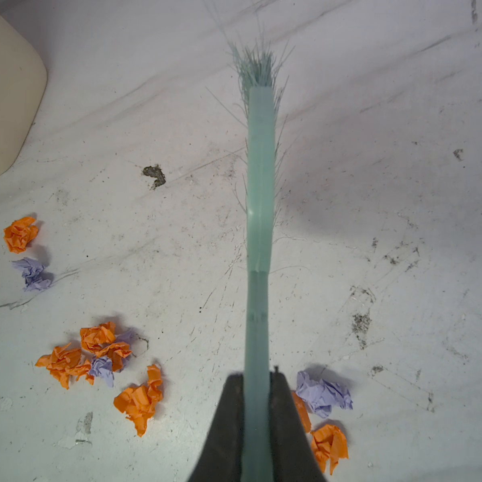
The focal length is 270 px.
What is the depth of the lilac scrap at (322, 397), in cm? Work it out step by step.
True size ≈ 4.5 cm
Endpoints: (296, 388), (351, 408)
Apparent size = √((351 - 296)² + (408 - 388)²) = 59 px
Depth = focal length × true size / apparent size = 270 × 4.5 / 59 = 20.6 cm
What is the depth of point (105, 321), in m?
0.285
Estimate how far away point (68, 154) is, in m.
0.333
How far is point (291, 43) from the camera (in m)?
0.300
